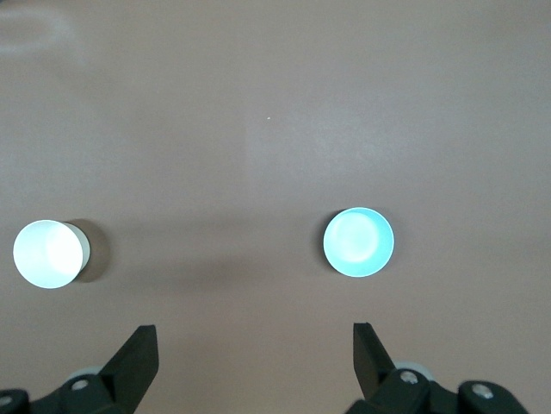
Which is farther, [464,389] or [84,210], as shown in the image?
[84,210]

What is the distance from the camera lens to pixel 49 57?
0.583 meters

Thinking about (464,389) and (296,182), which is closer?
(464,389)

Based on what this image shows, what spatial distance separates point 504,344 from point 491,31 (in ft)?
1.848

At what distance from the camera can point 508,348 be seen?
617mm

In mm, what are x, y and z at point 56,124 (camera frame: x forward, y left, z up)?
(593, 397, 150)

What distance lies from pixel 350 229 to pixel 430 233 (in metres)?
0.147

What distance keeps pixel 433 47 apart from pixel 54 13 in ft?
2.172

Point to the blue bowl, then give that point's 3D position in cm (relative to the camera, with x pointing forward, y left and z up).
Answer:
(359, 242), at (59.8, -14.6, -6.2)

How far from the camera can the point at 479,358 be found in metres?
0.619

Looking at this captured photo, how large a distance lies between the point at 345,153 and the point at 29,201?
0.581 metres

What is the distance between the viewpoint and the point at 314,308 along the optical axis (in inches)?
24.20

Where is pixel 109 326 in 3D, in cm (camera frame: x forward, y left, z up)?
(62.2, 31.6, -22.2)

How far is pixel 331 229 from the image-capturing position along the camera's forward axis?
0.590 m

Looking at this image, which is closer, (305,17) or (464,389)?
(464,389)

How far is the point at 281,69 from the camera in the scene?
0.579 metres

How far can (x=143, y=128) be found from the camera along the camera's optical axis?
59.1 centimetres

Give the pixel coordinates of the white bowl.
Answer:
[51, 254]

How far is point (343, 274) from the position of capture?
60.9 cm
